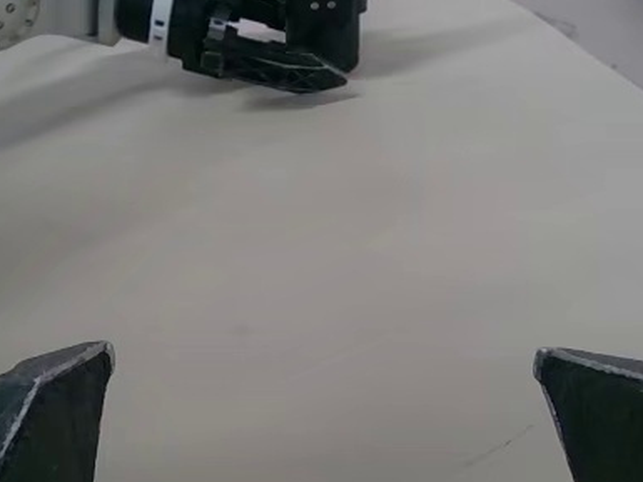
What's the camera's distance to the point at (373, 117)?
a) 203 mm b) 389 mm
b)
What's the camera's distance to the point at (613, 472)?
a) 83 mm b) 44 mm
a)
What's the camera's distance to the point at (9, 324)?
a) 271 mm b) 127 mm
a)
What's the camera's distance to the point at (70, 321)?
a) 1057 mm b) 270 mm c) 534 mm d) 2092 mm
b)
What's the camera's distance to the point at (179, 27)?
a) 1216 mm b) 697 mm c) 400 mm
c)
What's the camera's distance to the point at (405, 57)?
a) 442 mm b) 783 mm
a)
